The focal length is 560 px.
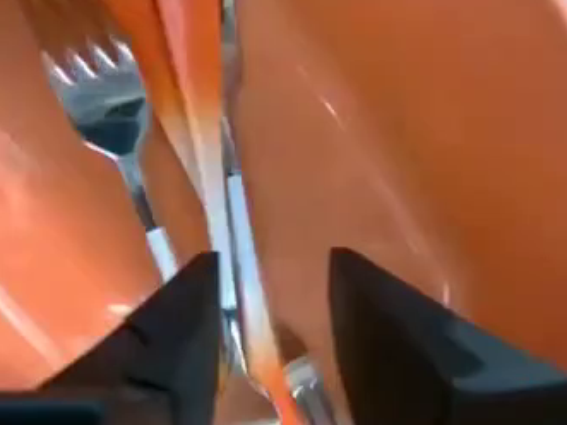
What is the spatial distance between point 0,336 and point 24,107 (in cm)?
6.3

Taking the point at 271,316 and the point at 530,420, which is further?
the point at 271,316

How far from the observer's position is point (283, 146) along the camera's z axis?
0.157 metres

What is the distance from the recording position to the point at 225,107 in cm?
14.4

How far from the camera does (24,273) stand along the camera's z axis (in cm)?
14.5

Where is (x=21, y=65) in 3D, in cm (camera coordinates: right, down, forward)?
(-6.9, -3.8, 13.6)

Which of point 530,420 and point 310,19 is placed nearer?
point 530,420

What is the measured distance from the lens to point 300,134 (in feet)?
0.518

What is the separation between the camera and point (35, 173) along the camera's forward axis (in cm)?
14.2

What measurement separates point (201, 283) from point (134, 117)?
6.7cm

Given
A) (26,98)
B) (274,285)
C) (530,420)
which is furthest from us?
(274,285)

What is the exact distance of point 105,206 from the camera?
0.487ft

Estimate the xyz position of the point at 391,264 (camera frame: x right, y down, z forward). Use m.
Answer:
(0.032, 0.015, 0.172)

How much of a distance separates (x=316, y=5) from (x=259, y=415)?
111 millimetres

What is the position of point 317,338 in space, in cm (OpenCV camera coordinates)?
(0.9, 3.7, 16.8)

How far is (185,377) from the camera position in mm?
63

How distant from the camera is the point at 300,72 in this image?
15.4 centimetres

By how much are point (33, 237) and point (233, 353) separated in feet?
0.205

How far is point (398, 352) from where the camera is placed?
0.075 meters

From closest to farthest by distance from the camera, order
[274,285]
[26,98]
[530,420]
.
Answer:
[530,420] < [26,98] < [274,285]

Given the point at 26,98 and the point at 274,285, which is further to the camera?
the point at 274,285

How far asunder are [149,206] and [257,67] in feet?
0.158
